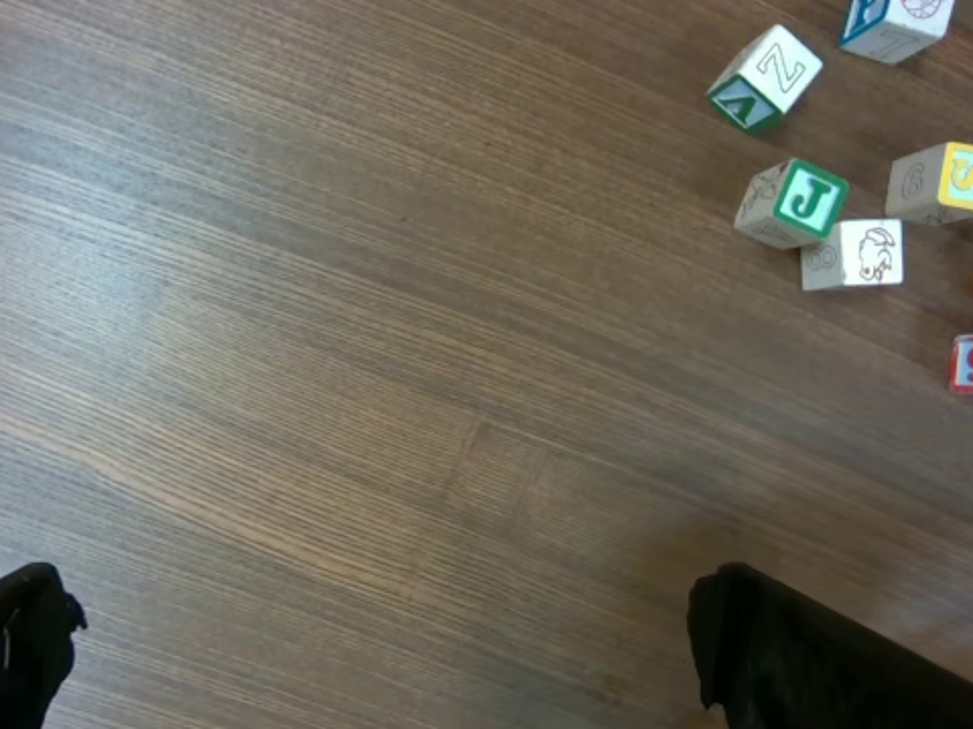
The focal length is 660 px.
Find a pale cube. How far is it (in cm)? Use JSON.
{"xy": [858, 260], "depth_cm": 30.8}
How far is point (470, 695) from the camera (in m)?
0.325
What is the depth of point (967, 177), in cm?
31.1
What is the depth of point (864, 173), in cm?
34.1
